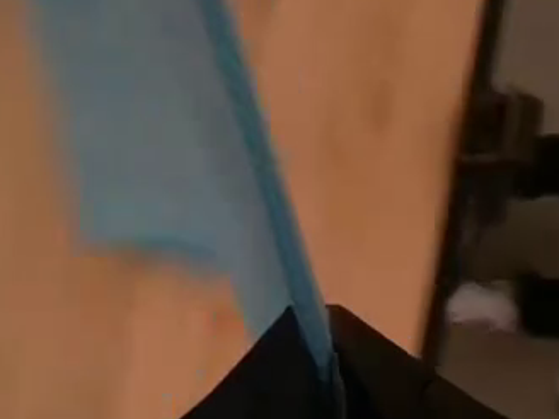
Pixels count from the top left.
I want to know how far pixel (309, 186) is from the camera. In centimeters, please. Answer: 36.0
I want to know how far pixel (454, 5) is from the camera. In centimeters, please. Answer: 40.7
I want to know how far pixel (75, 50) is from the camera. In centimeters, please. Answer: 31.8
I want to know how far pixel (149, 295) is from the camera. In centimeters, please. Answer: 32.3
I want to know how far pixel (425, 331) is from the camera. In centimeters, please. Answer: 38.4
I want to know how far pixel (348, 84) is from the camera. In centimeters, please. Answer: 37.4
